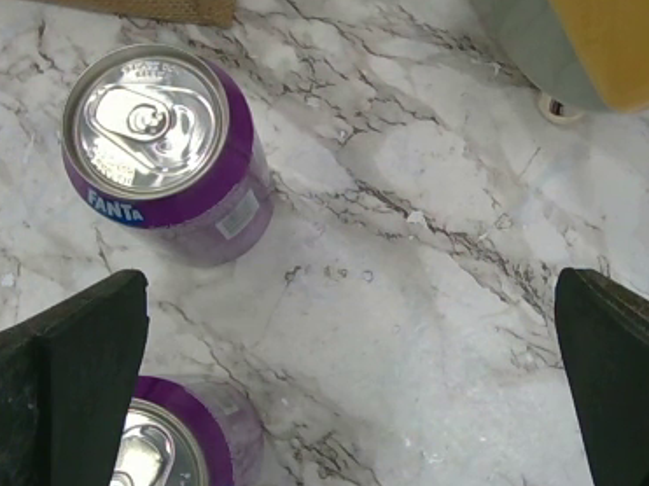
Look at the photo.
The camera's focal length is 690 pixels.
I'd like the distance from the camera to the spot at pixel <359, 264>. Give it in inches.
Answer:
13 inches.
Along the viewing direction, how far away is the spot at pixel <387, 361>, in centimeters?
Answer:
I'd estimate 32 centimeters.
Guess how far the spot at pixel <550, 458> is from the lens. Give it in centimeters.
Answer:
Close to 32 centimeters.
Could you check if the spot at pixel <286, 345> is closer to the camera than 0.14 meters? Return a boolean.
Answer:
false
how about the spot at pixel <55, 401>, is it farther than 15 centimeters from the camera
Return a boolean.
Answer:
false
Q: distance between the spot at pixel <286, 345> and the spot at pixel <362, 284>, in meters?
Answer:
They're about 0.05 meters apart.
